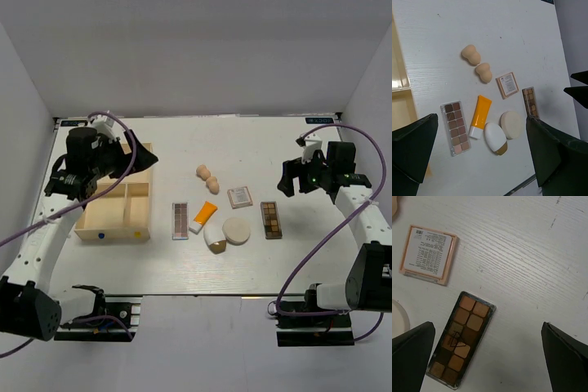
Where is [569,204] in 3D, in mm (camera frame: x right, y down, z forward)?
(104, -118, 269)

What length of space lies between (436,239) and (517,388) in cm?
23.2

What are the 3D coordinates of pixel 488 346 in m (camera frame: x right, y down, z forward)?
(-0.002, 0.072, 0.277)

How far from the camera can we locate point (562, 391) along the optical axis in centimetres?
10.3

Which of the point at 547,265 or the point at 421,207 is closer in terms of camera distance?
the point at 547,265

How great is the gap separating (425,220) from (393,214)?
44mm

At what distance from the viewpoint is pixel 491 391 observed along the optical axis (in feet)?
0.902

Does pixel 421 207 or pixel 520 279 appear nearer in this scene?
pixel 520 279

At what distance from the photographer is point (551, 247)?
0.270 meters

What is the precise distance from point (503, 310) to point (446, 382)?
0.129 metres

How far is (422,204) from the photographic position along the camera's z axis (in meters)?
0.298

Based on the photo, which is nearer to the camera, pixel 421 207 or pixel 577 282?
pixel 577 282

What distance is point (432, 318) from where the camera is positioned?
291 mm

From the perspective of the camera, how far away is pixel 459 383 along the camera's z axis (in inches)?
10.89

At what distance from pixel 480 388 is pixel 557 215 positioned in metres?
0.256

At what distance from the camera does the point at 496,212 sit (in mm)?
282

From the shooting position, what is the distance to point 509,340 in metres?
0.274

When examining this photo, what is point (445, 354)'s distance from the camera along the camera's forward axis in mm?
281

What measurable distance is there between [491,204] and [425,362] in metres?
0.230

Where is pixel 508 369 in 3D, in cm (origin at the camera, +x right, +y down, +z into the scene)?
(2.5, 10.4, 27.3)

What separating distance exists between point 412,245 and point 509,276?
0.141 metres
